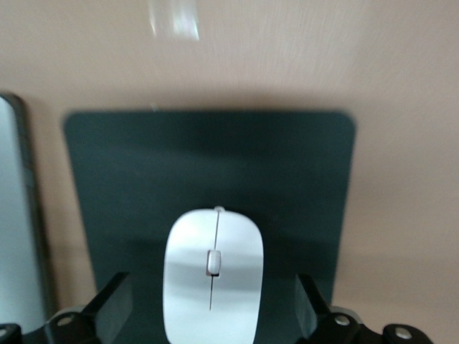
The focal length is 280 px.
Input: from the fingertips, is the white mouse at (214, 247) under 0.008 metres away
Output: No
